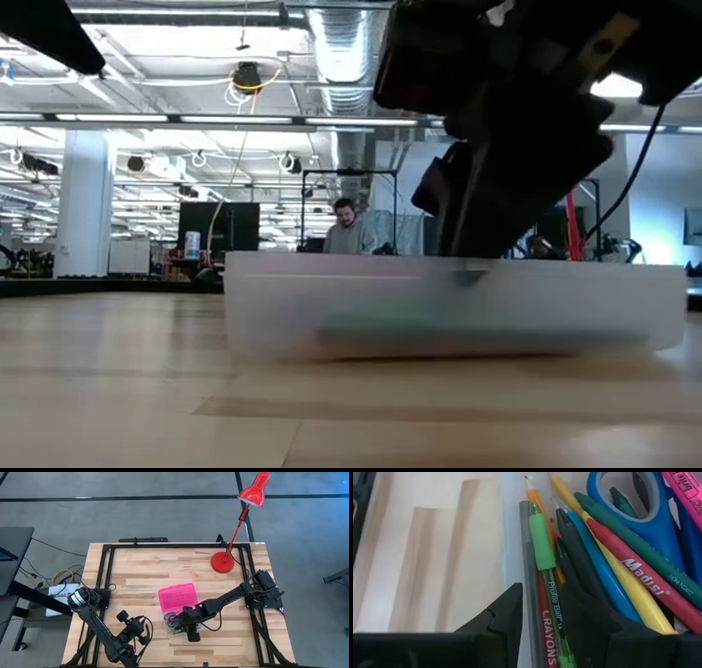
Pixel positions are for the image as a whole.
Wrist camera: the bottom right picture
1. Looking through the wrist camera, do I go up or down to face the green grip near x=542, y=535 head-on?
up
